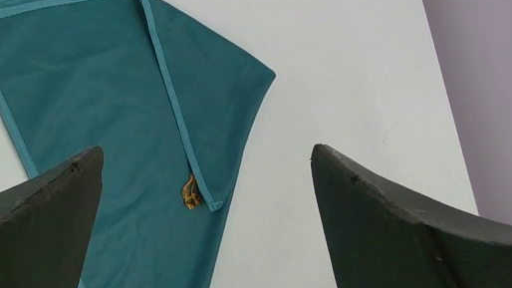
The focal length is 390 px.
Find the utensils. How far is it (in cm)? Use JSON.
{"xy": [190, 194], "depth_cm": 44.0}
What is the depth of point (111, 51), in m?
0.43
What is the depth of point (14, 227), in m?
0.08
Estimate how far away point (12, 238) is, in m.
0.08
